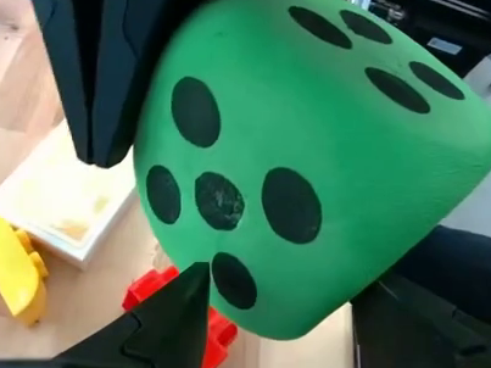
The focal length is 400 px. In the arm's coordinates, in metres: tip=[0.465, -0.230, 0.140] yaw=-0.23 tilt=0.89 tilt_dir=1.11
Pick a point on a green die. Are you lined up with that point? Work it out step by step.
Green die: at (323, 167)
Where the gripper would land if lowered straight down: (277, 275)
Gap right in the picture ≈ -0.008 m (measured parallel to the ground, though from here the point appears right of the landing spot)
Gap up in the picture ≈ 0.004 m
Picture right, in the arm's axes = (cos(yaw), sin(yaw)) = (cos(-0.23), sin(-0.23)) = (0.974, -0.228)
Picture up, in the arm's axes = (-sin(yaw), cos(yaw)) = (0.228, 0.974)
Move = gap right × picture right + gap up × picture up = -0.008 × (0.974, -0.228) + 0.004 × (0.228, 0.974) = (-0.007, 0.006) m
New position = tip + move = (0.465, -0.230) + (-0.007, 0.006) = (0.458, -0.224) m
Length of the move = √((-0.007)² + 0.006²) = 0.009 m
Lined up (within 0.02 m)? 0.009 < 0.02, so yes
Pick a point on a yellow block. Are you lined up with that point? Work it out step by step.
Yellow block: at (12, 258)
Where the gripper would land if lowered straight down: (277, 275)
Gap right in the picture ≈ -0.102 m
Gap up in the picture ≈ 0.040 m
Picture right, in the arm's axes = (cos(yaw), sin(yaw)) = (cos(-0.23), sin(-0.23)) = (0.974, -0.228)
Picture up, in the arm's axes = (-sin(yaw), cos(yaw)) = (0.228, 0.974)
Move = gap right × picture right + gap up × picture up = -0.102 × (0.974, -0.228) + 0.040 × (0.228, 0.974) = (-0.090, 0.062) m
New position = tip + move = (0.465, -0.230) + (-0.090, 0.062) = (0.375, -0.168) m
Length of the move = √((-0.090)² + 0.062²) = 0.109 m
Lined up (within 0.02 m)? 0.109 ≥ 0.02, so no
